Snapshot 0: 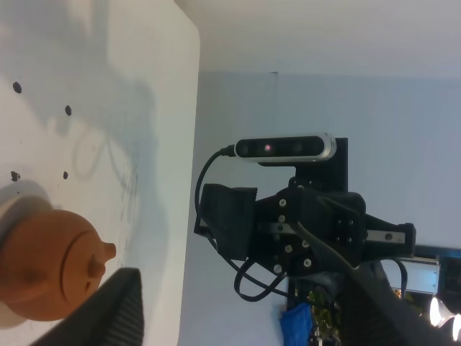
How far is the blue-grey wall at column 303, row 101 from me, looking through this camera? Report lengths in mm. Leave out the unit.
917
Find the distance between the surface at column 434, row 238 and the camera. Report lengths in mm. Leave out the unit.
855
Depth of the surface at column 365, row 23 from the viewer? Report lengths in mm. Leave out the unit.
671
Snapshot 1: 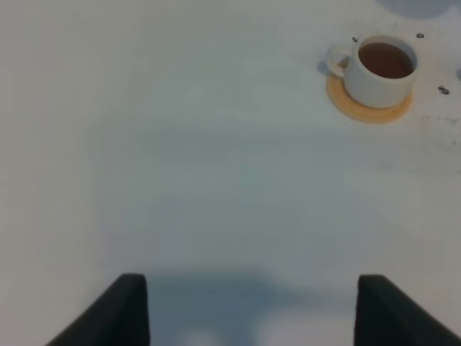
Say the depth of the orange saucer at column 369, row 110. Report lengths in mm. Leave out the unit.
415
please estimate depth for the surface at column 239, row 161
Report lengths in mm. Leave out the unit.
388
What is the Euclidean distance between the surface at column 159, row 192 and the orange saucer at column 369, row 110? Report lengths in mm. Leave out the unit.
186
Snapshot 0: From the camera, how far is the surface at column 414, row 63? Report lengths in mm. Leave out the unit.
820
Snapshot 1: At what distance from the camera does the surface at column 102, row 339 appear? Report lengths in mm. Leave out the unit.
90
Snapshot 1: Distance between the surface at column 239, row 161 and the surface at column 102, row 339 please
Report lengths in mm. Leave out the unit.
301
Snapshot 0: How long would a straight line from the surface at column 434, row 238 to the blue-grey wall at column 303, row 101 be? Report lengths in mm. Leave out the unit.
373
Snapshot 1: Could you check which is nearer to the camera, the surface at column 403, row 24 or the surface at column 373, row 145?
surface at column 373, row 145
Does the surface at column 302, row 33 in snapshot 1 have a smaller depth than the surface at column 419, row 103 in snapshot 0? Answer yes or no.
yes
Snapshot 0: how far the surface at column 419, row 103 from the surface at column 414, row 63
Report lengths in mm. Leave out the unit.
85
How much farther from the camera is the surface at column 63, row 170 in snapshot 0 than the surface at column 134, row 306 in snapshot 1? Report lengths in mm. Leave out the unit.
258
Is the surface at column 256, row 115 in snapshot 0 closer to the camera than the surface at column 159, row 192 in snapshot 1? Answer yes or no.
no
